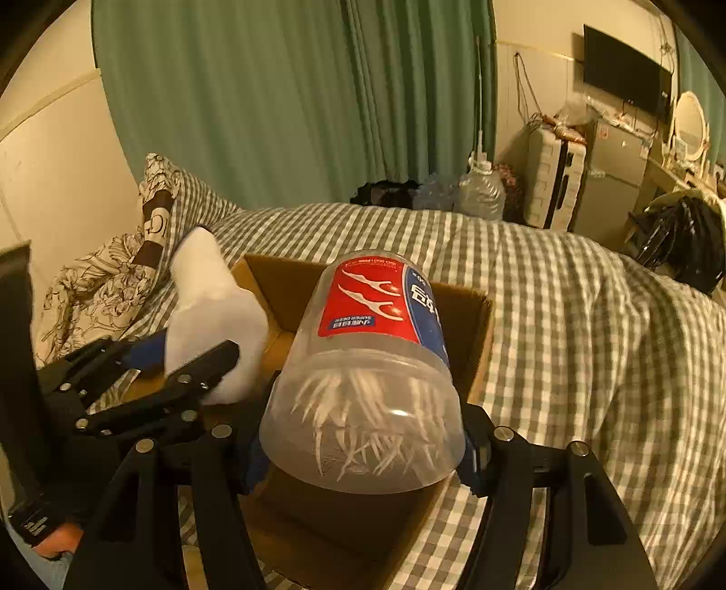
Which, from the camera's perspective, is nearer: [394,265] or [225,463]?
[225,463]

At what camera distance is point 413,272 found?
0.422 ft

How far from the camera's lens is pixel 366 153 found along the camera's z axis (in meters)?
1.81

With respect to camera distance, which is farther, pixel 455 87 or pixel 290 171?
pixel 455 87

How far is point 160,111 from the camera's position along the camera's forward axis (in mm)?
484

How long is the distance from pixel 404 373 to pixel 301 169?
129.8 centimetres

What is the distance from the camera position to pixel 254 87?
2.463 feet

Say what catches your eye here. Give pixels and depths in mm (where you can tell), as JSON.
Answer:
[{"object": "green-and-white checked cover", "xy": [568, 317], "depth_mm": 238}, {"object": "clear water jug", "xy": [481, 195]}]

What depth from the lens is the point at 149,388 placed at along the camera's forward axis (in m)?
0.16

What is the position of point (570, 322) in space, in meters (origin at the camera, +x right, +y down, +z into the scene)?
(0.216, 0.018, 0.234)

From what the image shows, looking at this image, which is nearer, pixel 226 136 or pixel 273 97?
pixel 226 136

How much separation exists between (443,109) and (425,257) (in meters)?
1.70

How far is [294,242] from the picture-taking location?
0.40 meters

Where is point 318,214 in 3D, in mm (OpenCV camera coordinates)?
(-74, -152, 451)

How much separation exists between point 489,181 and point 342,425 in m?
1.39

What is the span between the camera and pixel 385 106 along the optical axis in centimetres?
154.6

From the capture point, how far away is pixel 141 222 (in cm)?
36.9

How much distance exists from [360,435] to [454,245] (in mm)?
310
